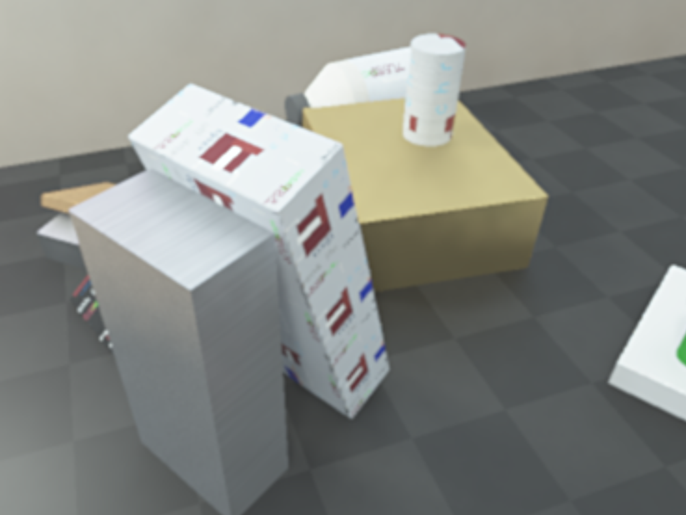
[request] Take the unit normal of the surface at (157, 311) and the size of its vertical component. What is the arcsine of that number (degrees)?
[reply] 0
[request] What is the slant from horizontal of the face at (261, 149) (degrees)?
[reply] 17
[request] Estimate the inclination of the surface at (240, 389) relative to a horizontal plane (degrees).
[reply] 90
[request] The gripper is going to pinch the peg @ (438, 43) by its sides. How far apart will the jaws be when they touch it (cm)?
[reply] 4
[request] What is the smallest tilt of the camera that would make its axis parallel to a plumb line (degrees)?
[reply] 51
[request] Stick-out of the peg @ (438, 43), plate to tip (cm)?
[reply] 7
